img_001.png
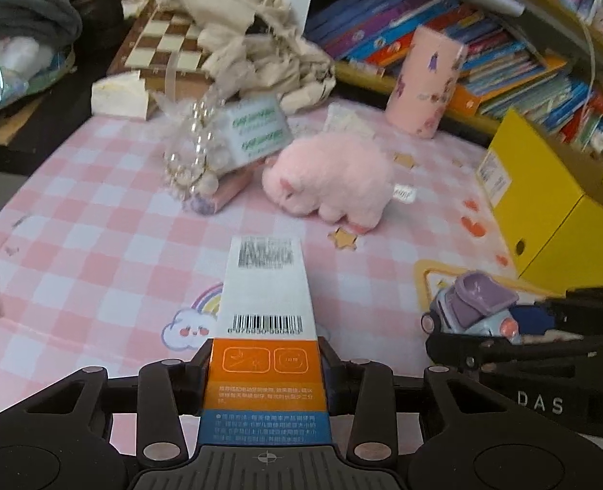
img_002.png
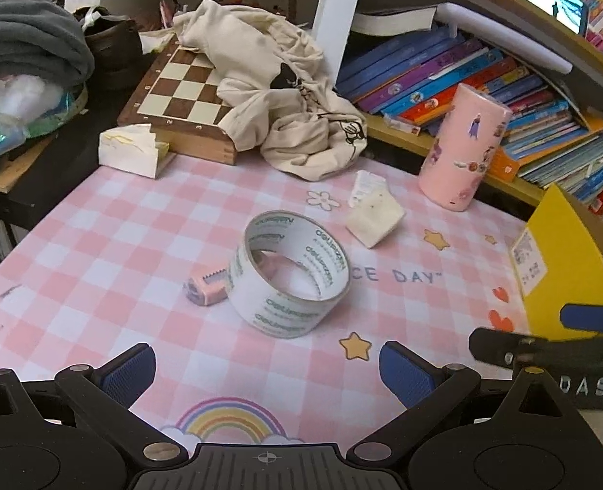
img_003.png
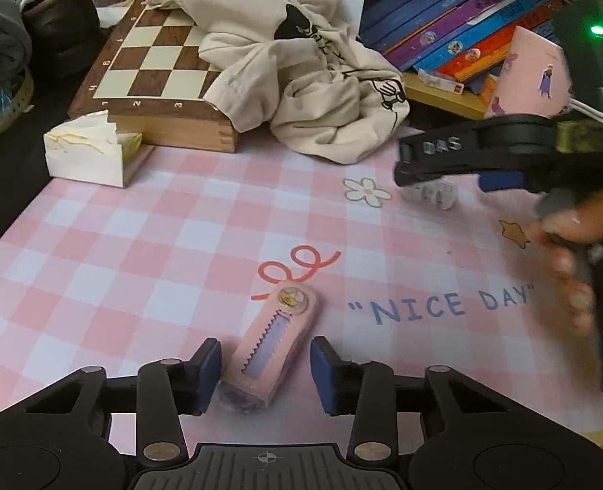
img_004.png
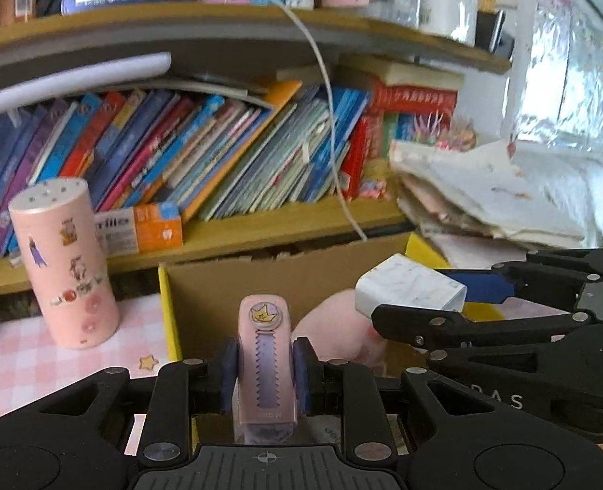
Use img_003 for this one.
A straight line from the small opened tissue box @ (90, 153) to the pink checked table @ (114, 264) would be 0.10 meters long.
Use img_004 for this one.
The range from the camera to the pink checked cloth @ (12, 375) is 0.27 meters.
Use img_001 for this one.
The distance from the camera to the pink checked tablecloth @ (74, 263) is 0.22 meters.
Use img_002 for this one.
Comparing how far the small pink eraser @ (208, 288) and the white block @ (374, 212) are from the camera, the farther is the white block.
